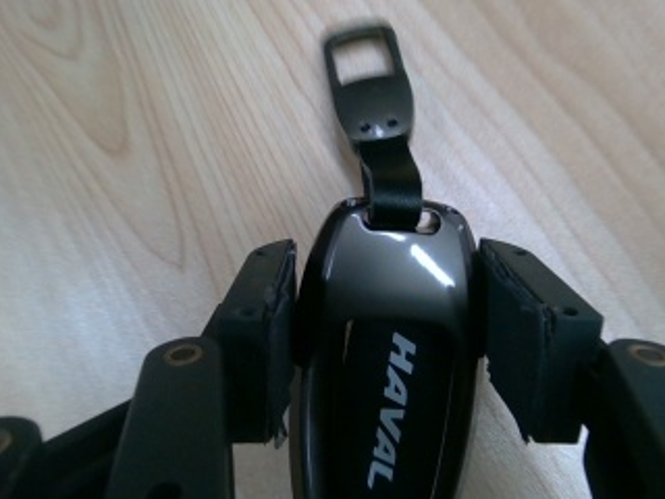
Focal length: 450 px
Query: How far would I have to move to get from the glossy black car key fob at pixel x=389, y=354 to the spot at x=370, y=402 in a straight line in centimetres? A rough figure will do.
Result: roughly 1 centimetre
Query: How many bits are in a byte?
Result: Eight
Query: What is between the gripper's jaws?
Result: A dark, glossy key fob
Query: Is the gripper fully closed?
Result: No, partly open
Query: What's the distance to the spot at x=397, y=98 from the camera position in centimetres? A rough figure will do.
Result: roughly 12 centimetres
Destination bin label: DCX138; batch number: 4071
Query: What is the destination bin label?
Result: DCX138
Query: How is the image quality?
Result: The image is somewhat soft and grainy, with a bright reflection on the glossy surface.
